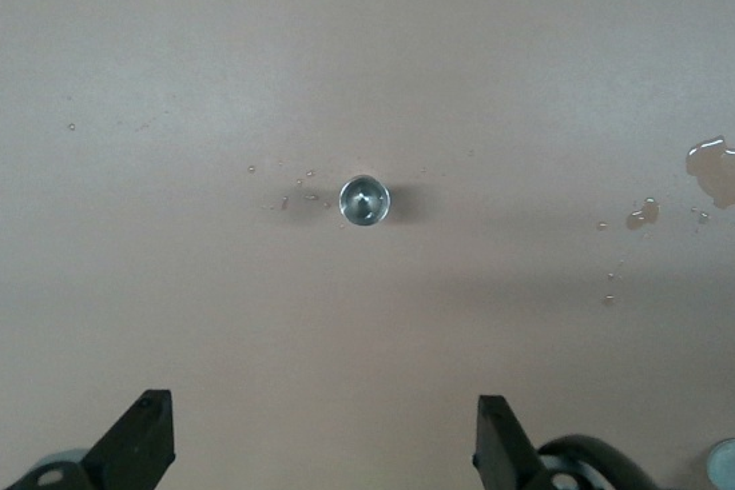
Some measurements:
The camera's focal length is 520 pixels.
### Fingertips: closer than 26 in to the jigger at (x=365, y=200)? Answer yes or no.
yes

